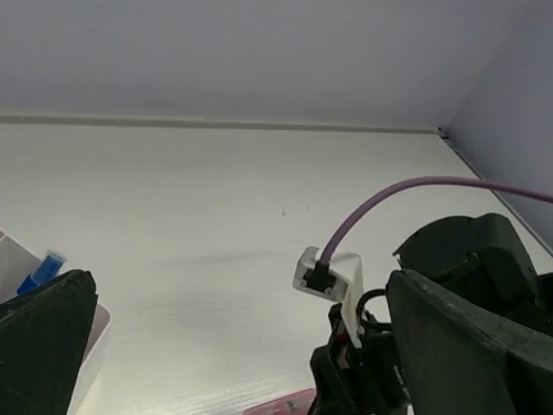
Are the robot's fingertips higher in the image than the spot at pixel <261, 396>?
Yes.
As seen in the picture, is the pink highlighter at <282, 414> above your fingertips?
No.
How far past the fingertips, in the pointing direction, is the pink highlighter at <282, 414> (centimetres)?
Something like 7.3cm.
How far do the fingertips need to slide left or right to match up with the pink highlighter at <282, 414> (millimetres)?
28mm right to line up with the pink highlighter at <282, 414>.
